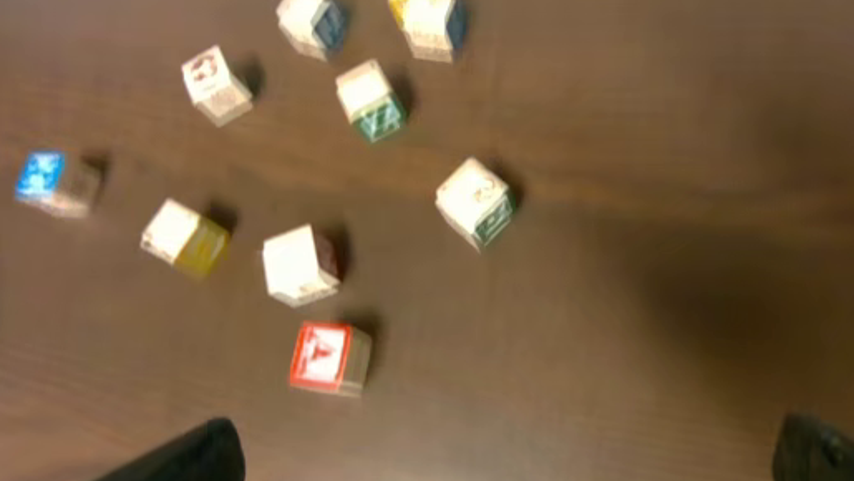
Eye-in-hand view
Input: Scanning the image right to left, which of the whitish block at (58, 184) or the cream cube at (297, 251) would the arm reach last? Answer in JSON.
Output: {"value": "the whitish block"}
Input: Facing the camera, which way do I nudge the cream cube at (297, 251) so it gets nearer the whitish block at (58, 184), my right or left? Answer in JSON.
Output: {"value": "right"}
